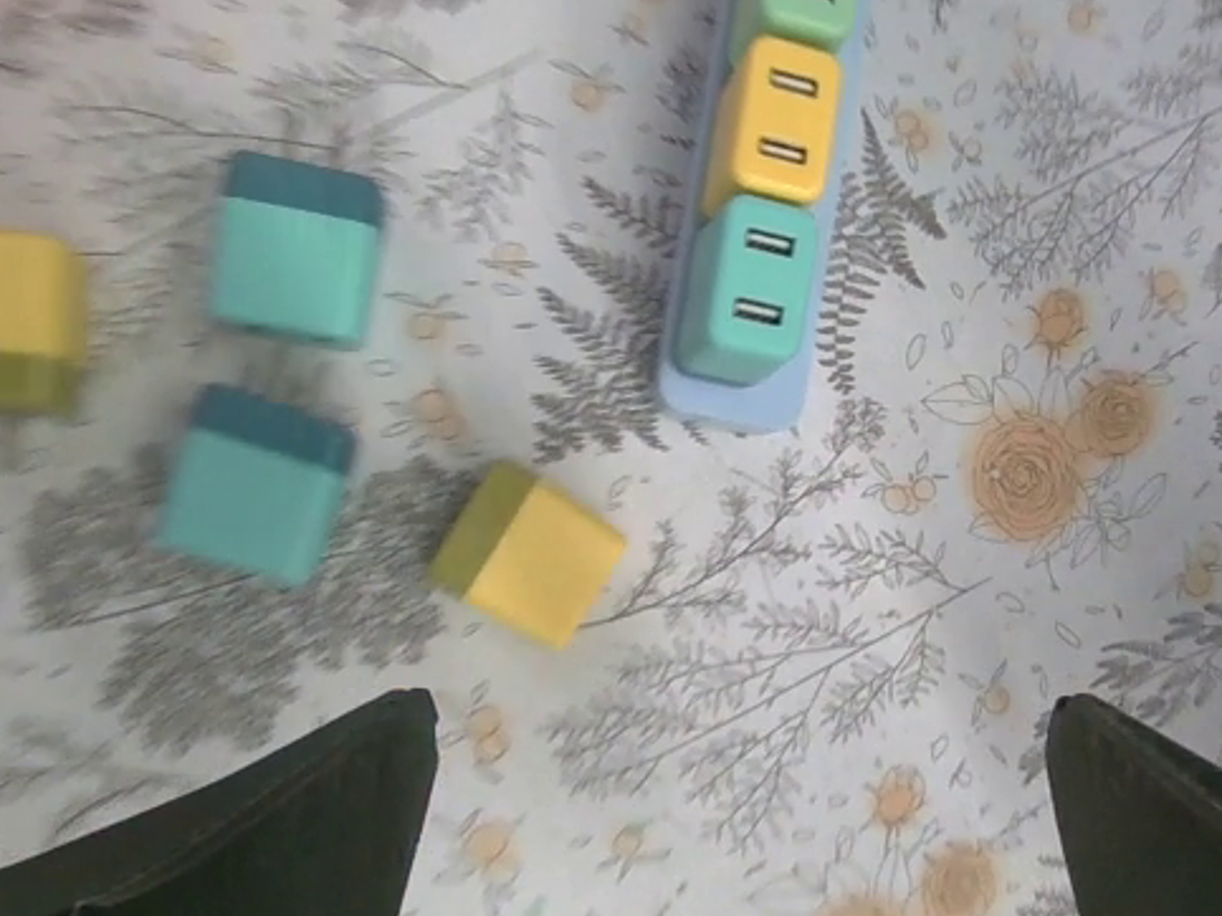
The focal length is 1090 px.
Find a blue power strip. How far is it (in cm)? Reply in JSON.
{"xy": [757, 411], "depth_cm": 32.1}
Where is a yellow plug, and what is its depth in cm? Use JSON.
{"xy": [780, 102], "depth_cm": 27.5}
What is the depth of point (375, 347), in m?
0.320
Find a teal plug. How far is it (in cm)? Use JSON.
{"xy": [757, 246], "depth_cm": 27.6}
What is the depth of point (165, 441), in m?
0.306
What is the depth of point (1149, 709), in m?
0.387
